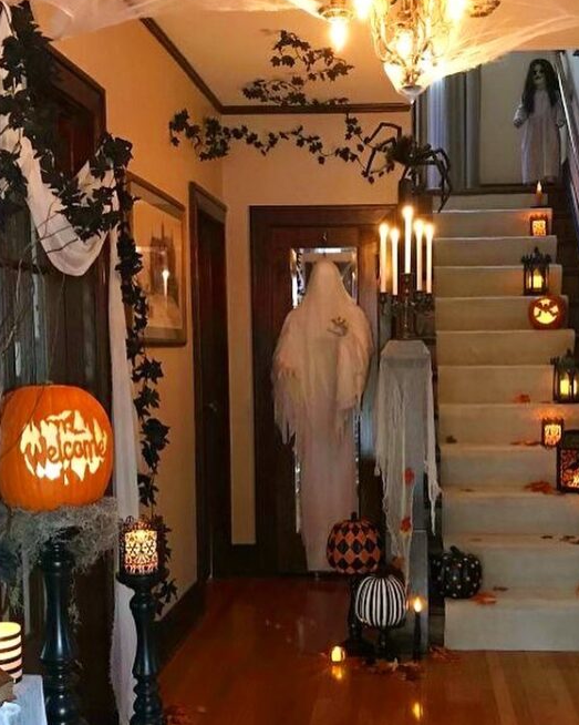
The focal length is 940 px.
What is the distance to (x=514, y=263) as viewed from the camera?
6633 mm

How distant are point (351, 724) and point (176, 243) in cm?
237

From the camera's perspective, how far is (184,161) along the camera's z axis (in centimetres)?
484

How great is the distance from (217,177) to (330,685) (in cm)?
304

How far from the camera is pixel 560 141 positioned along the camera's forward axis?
740 centimetres

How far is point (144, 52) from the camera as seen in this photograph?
161 inches

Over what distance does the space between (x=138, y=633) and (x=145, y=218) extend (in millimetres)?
2023

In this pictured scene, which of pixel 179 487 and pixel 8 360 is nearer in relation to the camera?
pixel 8 360

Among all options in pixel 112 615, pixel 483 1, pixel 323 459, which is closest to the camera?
pixel 483 1

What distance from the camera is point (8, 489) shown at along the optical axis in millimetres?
2461

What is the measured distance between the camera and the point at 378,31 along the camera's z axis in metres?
2.53

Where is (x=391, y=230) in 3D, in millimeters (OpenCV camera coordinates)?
(462, -595, 4287)

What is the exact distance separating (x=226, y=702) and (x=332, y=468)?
2066mm

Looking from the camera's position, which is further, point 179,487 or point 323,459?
point 323,459

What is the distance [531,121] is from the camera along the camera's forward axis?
7411mm

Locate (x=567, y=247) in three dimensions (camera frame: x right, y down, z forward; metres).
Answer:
(1.99, -0.82, 6.70)

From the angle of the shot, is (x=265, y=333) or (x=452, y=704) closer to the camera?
(x=452, y=704)

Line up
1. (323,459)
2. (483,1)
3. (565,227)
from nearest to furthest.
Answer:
(483,1)
(323,459)
(565,227)

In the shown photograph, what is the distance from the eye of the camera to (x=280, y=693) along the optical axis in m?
3.83

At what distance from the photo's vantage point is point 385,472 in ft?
14.0

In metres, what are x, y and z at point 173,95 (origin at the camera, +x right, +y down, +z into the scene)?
(-0.54, -1.25, 4.61)

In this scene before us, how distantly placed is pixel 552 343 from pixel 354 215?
1.45m

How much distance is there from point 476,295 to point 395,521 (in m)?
2.57
